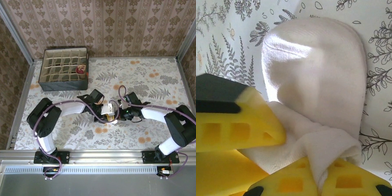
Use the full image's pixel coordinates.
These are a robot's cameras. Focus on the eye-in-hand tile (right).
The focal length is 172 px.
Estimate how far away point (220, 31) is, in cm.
19.9
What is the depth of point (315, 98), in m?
0.110
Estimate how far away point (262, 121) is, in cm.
8.9
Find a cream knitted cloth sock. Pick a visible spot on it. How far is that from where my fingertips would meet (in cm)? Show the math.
Where the fingertips would meet: at (319, 165), depth ≈ 9.3 cm
Cream knitted cloth sock: at (316, 70), depth ≈ 10.5 cm
Ahead = object depth − fingertip depth = 10.5 − 9.3 = 1.2 cm
Right of the fingertips ≈ -0.2 cm
Down from the fingertips ≈ -5.4 cm
Total distance = √(ahead² + right² + down²) = √(1.2² + (-0.2)² + (-5.4)²) = 5.5 cm
